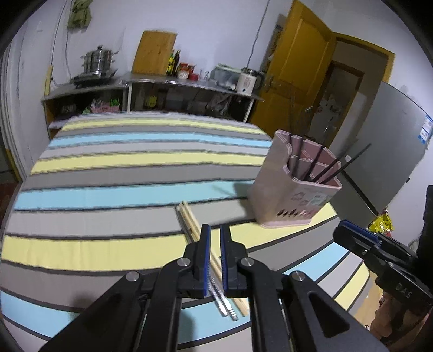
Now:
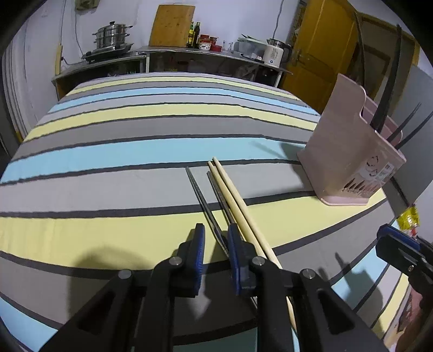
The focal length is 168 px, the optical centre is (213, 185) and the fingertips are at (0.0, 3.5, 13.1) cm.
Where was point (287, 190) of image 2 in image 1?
[233, 220]
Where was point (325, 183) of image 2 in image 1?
[264, 212]
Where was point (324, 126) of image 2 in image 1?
[263, 173]
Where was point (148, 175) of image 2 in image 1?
[141, 213]
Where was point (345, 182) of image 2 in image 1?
[277, 212]
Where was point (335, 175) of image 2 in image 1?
[270, 206]
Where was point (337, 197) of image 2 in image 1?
[274, 222]
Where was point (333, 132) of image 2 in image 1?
[268, 178]
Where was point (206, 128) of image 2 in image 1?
[177, 175]
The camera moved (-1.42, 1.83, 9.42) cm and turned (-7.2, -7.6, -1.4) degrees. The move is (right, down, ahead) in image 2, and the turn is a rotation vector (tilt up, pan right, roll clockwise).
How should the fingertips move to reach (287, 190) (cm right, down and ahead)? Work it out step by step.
Same point in image 1: (233, 220)
Lens distortion: too large to triangulate
Estimated depth: about 16.9 cm
Right of the camera: about 8.0 cm
Down from the camera: about 0.6 cm
From the fingertips = (right, down, depth) - fingertips = (8.0, 0.6, 16.9) - (0.0, 3.5, 13.1) = (8.0, -2.9, 3.8) cm
Between the fingers? no
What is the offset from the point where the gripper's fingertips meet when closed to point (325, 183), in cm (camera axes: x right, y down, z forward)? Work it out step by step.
Same point in image 1: (264, 212)
Lens distortion: too large to triangulate
Estimated depth: about 16.2 cm
Right of the camera: about 13.0 cm
Down from the camera: about -0.1 cm
From the fingertips = (right, down, depth) - fingertips = (13.0, -0.1, 16.2) - (0.0, 3.5, 13.1) = (13.0, -3.6, 3.1) cm
Between the fingers? no
